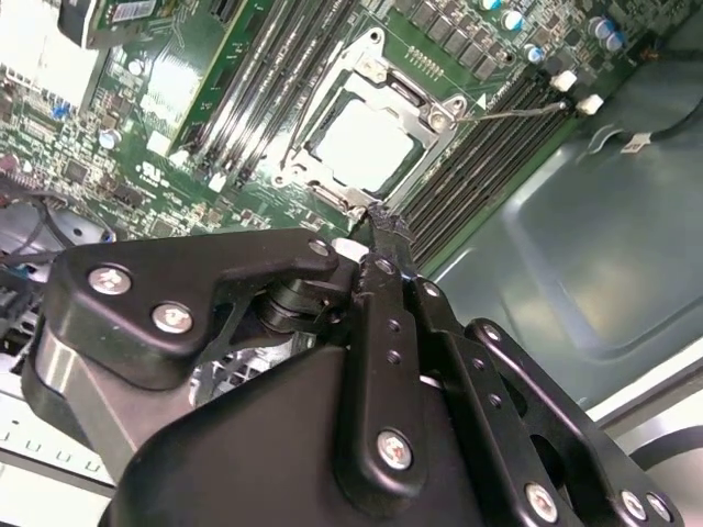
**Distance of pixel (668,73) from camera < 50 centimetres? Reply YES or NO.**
YES

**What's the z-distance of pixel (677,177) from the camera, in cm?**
17.7 centimetres

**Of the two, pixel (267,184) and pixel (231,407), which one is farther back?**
pixel (267,184)

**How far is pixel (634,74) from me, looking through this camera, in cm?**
22.2 centimetres

